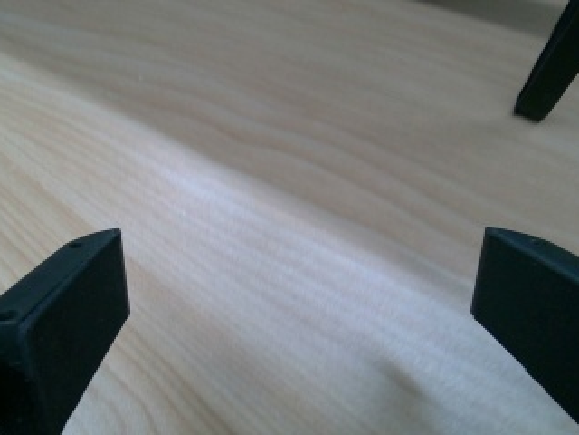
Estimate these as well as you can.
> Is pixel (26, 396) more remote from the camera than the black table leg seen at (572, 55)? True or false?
False
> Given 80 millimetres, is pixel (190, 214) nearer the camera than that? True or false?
False
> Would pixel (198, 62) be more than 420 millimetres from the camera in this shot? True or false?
False
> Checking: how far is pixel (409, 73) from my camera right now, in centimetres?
I'd say 24.2 centimetres.
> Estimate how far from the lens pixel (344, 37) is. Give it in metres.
Its depth is about 0.266 metres.
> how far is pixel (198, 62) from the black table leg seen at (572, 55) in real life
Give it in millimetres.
Around 194 millimetres, point to point.
